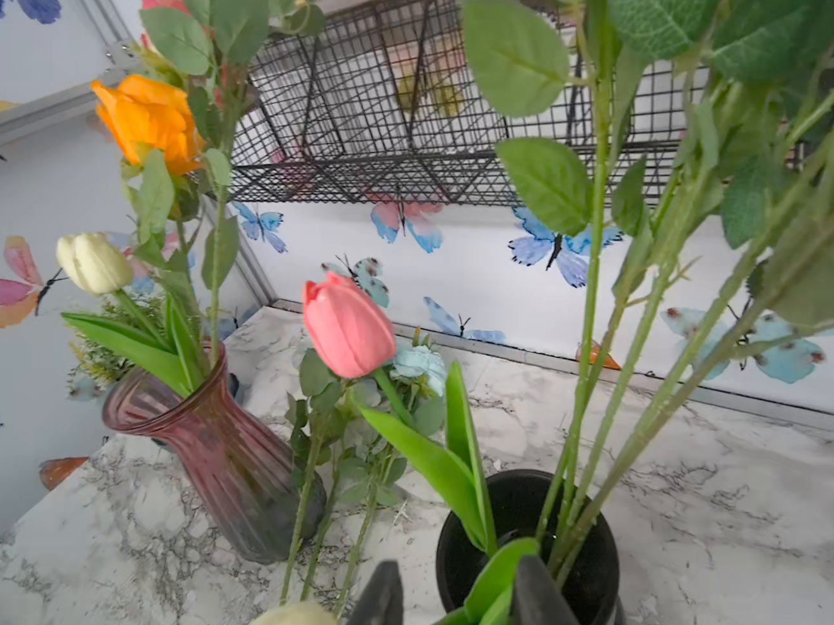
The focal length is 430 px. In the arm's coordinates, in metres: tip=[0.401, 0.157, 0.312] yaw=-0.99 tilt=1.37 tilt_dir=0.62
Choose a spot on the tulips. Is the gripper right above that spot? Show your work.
Tulips: at (348, 324)
Spot straight below the gripper: below the image
Gap right in the image ≈ -0.043 m
Gap up in the image ≈ 0.104 m
Image right, in the arm's axes = (cos(yaw), sin(yaw)) = (cos(-0.99), sin(-0.99)) = (0.549, -0.836)
Image up, in the arm's axes = (-sin(yaw), cos(yaw)) = (0.836, 0.549)
Move = gap right · image right + gap up · image up = -0.043 · (0.549, -0.836) + 0.104 · (0.836, 0.549) = (0.063, 0.093) m
New position = tip + move = (0.401, 0.157) + (0.063, 0.093) = (0.464, 0.250) m
Length of the move = √(0.063² + 0.093²) = 0.112 m
Lined up (within 0.02 m)? 0.112 ≥ 0.02, so no
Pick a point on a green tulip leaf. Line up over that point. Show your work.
Green tulip leaf: at (487, 598)
Spot straight below the gripper: below the image
Gap right in the image ≈ 0.000 m
Gap up in the image ≈ 0.027 m
Image right, in the arm's axes = (cos(yaw), sin(yaw)) = (cos(-0.99), sin(-0.99)) = (0.549, -0.836)
Image up, in the arm's axes = (-sin(yaw), cos(yaw)) = (0.836, 0.549)
Move = gap right · image right + gap up · image up = 0.000 · (0.549, -0.836) + 0.027 · (0.836, 0.549) = (0.023, 0.015) m
New position = tip + move = (0.401, 0.157) + (0.023, 0.015) = (0.424, 0.172) m
Length of the move = √(0.023² + 0.015²) = 0.027 m
Lined up to begin with (within 0.02 m)? 0.027 ≥ 0.02, so no
